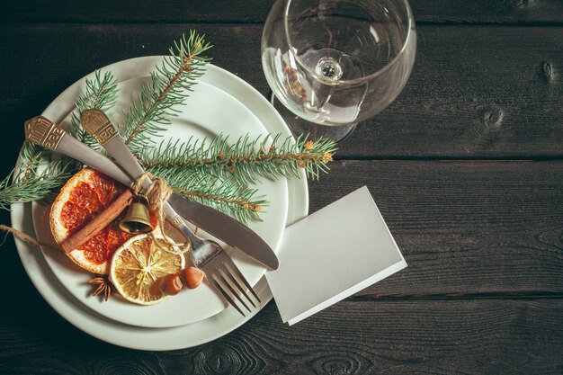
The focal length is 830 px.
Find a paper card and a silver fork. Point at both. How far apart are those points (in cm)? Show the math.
Paper card: pixel (333, 256), depth: about 71.8 cm
Silver fork: pixel (200, 246), depth: about 69.2 cm
Offset across the image: about 11.3 cm
Depth offset = 71.8 - 69.2 = 2.6 cm
Distance = sqrt(offset across the image^2 + depth offset^2) = sqrt(11.3^2 + 2.6^2) = 11.6 cm
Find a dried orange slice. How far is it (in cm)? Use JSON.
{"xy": [81, 211], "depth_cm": 67.2}
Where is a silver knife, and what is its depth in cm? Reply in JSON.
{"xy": [183, 206], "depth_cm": 67.8}
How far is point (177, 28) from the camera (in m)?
0.77
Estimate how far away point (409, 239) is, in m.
0.76
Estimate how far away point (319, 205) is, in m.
0.76
